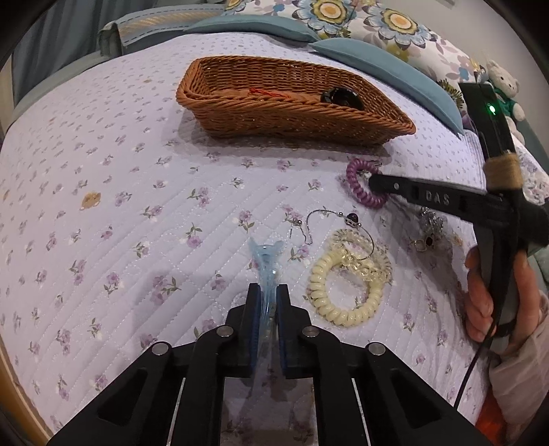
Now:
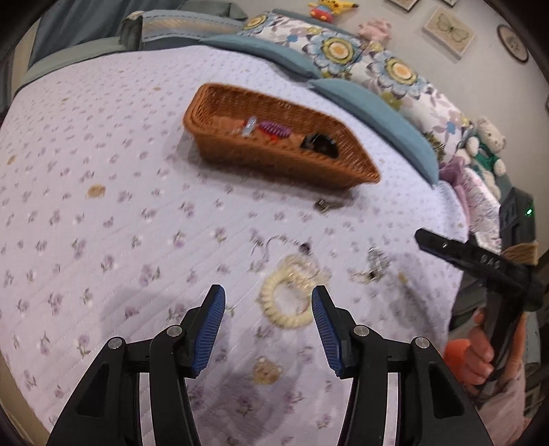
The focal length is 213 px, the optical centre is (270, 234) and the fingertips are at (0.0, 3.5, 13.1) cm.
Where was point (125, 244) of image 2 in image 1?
[130, 255]
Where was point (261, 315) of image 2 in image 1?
[314, 315]
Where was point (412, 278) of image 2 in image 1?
[466, 239]
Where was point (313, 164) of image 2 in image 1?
[341, 117]
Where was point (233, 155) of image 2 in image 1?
[245, 124]
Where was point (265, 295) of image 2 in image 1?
[315, 290]
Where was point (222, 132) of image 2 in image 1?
[226, 97]
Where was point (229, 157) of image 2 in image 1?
[240, 128]
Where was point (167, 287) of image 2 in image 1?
[189, 300]
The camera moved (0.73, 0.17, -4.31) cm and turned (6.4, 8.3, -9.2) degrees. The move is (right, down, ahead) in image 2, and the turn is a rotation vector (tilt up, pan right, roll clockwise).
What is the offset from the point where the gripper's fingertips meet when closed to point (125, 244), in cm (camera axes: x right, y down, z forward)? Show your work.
In image 1: (130, 255)
Lens distortion: large, but it mostly cancels out here
Corrected for the turn = (130, 255) rotated by (-6.4, -8.3, 9.2) degrees = (75, 255)
Shift in x = 75 − 125 = -50 px
Pixels from centre = 75 − 270 = -195 px
Depth = (focal length × move right − pixels from centre × move ahead) ÷ shift = (213 × 0.73 − (-195) × (-4.31)) ÷ (-50) = (155.49 − 840.45) ÷ (-50) = -684.96 ÷ (-50) = 13.7 cm
Right of the camera ≈ -11.2 cm
Down from the camera ≈ 0.8 cm
Offset = (right, down, depth) − fingertips = (-11.2, 0.8, 13.7) − (0.0, 3.5, 13.1) = (-11.2, -2.7, 0.6) cm
Between the fingers? no
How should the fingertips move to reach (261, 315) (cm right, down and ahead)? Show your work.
In image 1: (314, 315)
Lens distortion: small
Corrected for the turn = (314, 315) rotated by (-6.4, -8.3, 9.2) degrees = (268, 346)
Shift in y = 346 − 315 = 31 px
Pixels from centre = 346 − 234 = 112 px
Depth = (focal length × move down − pixels from centre × move ahead) ÷ shift = (213 × 0.17 − 112 × (-4.31)) ÷ 31 = (36.21 − (-482.72)) ÷ 31 = 518.93 ÷ 31 = 16.7 cm
Right of the camera ≈ -0.7 cm
Down from the camera ≈ 6.7 cm
Offset = (right, down, depth) − fingertips = (-0.7, 6.7, 16.7) − (0.0, 3.5, 13.1) = (-0.7, 3.2, 3.6) cm
Between the fingers? no
